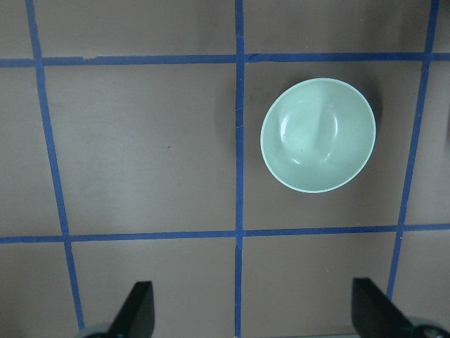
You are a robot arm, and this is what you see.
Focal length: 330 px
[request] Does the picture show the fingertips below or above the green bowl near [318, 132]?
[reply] below
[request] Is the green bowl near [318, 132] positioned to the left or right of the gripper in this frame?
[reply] right
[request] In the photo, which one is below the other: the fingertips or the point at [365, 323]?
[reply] the point at [365, 323]
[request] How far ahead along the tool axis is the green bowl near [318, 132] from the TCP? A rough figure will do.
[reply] 0.28 metres
